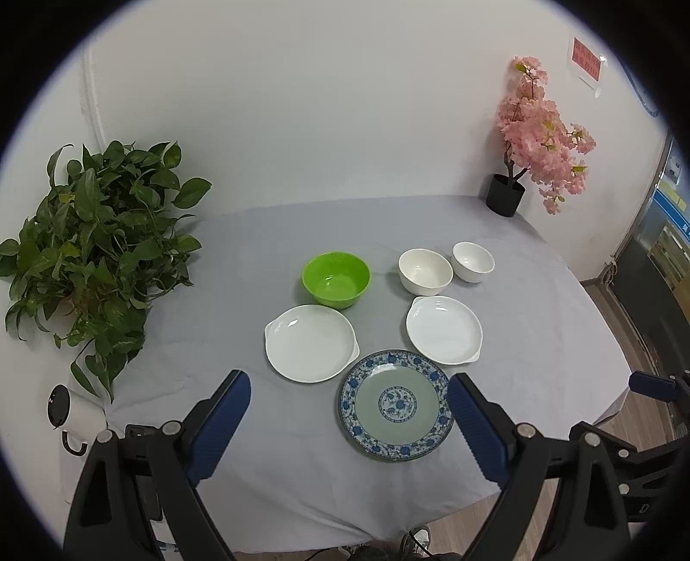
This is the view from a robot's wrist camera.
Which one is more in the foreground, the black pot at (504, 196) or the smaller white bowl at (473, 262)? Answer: smaller white bowl
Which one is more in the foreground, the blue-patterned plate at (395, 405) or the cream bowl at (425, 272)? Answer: blue-patterned plate
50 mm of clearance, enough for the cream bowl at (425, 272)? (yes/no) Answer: No.
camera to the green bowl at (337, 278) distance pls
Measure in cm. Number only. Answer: 50.5
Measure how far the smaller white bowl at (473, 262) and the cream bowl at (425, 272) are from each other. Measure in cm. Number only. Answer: 13.3
